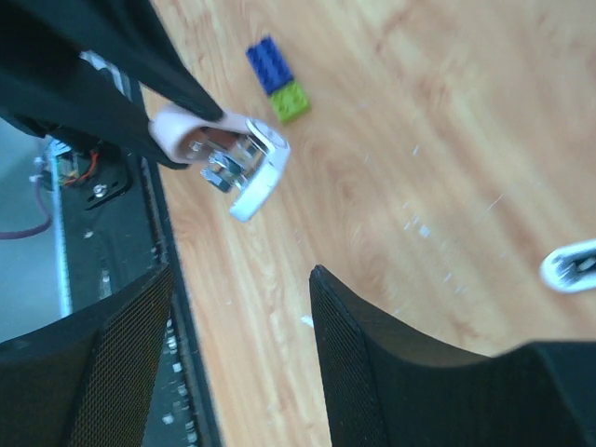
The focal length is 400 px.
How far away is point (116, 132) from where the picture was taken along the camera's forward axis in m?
0.151

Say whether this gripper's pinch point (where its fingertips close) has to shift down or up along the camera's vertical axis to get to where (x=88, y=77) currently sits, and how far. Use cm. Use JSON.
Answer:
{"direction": "up", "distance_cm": 8.2}

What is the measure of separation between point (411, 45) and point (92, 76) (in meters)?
0.299

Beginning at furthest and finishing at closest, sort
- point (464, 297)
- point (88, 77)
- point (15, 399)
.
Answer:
point (464, 297) > point (88, 77) > point (15, 399)

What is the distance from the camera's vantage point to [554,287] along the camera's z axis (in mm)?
281

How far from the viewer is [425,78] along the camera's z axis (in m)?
0.359

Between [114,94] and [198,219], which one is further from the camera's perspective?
[198,219]

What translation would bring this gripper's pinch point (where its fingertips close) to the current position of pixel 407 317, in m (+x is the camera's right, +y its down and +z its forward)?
(0.101, 0.050, 0.156)

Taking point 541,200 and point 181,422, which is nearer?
point 541,200

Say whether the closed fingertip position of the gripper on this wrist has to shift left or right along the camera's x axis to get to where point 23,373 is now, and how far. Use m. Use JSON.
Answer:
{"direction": "left", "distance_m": 0.017}

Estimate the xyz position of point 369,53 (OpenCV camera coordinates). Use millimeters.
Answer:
(66, -161, 387)

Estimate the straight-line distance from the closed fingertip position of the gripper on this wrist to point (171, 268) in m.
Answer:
0.261

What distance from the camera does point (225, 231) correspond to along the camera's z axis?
0.378 meters

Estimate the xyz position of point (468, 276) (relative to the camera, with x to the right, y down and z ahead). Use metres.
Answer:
(0.121, 0.038, 0.300)

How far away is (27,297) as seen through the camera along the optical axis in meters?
0.436

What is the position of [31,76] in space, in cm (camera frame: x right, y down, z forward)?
(-9.5, -5.2, 13.2)

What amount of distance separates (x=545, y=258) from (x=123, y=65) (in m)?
0.285

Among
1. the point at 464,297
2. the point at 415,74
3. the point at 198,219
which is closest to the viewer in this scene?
the point at 464,297

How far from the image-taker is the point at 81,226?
438 mm

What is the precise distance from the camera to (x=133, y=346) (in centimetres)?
10.1

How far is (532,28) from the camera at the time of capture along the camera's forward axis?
34.2 centimetres

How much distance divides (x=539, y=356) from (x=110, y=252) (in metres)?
0.438

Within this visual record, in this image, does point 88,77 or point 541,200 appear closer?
point 88,77

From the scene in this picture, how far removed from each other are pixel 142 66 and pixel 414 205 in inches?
9.61

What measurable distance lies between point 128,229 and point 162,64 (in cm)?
30.5

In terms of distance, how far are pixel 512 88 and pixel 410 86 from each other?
7.8cm

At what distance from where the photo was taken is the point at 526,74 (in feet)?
1.088
